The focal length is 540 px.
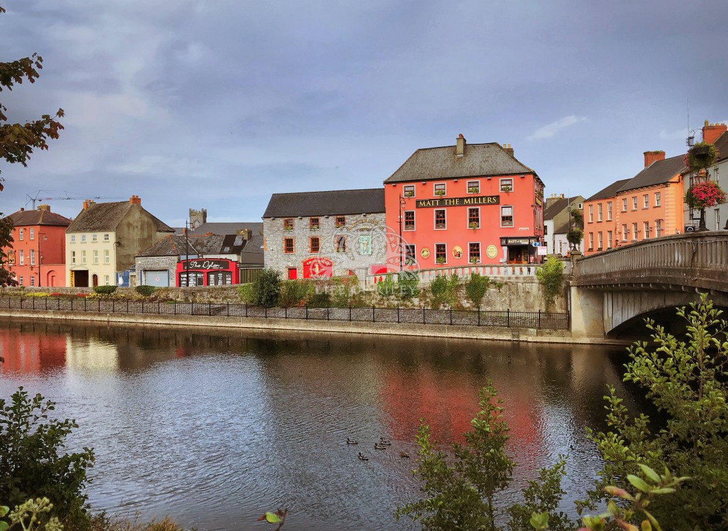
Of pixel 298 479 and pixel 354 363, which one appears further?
pixel 354 363

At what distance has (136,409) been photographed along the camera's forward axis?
18.6m

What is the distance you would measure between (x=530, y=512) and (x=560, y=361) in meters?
20.9

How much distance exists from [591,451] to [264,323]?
1079 inches

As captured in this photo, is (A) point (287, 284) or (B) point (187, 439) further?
(A) point (287, 284)

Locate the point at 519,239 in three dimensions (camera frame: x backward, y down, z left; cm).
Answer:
(-4191, -203, -1213)

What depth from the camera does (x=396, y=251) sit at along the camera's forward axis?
45.8 meters

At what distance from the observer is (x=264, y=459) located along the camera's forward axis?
1379 cm

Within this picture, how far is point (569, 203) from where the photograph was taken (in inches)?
2820

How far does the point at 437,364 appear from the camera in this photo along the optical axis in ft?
83.0

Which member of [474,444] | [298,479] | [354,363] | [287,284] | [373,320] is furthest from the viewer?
[287,284]

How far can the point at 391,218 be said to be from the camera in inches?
1821

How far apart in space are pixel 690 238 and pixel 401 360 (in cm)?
1428

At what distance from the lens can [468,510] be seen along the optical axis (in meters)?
6.70

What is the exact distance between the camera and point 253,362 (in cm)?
2672

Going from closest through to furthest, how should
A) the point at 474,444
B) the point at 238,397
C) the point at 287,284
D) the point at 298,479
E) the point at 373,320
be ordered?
the point at 474,444, the point at 298,479, the point at 238,397, the point at 373,320, the point at 287,284

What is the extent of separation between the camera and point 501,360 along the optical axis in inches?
1017

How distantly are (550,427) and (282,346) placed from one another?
18442mm

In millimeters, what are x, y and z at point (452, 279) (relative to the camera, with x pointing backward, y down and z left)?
(-36531, 975, -6051)

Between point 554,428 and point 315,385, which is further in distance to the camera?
point 315,385

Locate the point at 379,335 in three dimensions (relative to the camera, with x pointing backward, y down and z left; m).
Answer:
(-34.25, 4.45, -1.02)

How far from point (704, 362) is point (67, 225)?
7364 cm

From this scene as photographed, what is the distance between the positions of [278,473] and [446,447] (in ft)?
14.5
